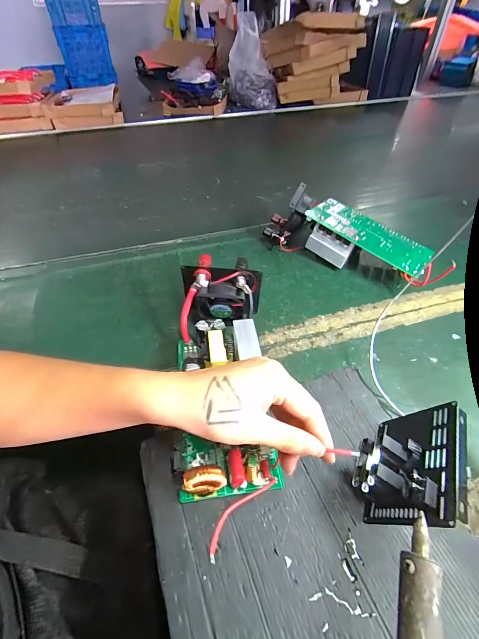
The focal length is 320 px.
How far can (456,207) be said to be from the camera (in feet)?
2.21

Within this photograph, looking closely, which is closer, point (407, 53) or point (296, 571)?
point (296, 571)

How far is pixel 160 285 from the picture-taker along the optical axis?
500 millimetres

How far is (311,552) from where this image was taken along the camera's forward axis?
0.863 ft

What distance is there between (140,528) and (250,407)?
0.731 ft

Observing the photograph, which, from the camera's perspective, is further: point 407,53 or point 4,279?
point 407,53

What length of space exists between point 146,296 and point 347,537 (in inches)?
15.21

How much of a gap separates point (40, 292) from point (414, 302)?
1.859 feet

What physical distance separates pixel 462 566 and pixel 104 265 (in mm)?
573

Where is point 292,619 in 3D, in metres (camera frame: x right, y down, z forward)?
(0.039, 0.222, 0.235)

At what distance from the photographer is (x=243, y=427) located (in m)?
0.24

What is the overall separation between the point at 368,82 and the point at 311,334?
4.292 feet

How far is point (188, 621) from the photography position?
0.24m

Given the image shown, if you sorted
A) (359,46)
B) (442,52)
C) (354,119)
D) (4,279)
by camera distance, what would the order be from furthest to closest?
1. (442,52)
2. (354,119)
3. (359,46)
4. (4,279)

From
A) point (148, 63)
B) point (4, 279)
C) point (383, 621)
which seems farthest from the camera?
point (148, 63)

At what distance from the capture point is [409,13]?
1.78m

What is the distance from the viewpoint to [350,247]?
0.48 meters

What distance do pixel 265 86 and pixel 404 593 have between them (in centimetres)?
145.4

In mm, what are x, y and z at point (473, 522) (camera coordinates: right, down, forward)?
(165, 144, 225)

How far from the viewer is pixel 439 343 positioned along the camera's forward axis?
1.333ft

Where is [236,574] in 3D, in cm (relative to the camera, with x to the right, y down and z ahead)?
(-0.2, 20.3, 25.3)

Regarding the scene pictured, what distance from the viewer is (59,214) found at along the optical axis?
3.651 feet

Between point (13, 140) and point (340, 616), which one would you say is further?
point (13, 140)
